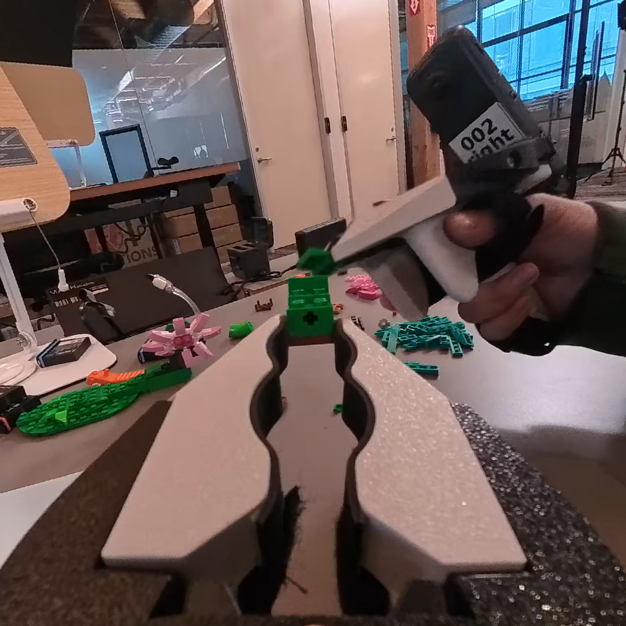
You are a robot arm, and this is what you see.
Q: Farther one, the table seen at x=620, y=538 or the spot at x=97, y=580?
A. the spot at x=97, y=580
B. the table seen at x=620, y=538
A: B. the table seen at x=620, y=538
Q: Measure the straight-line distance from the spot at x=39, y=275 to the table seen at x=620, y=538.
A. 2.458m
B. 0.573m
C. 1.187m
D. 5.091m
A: A. 2.458m
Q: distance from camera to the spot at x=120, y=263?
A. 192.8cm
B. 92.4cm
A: A. 192.8cm
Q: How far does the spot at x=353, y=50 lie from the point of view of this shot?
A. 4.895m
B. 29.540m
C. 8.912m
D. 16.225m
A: A. 4.895m
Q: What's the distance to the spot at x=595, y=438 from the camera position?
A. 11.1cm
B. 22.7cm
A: B. 22.7cm
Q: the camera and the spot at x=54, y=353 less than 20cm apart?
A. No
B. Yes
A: A. No
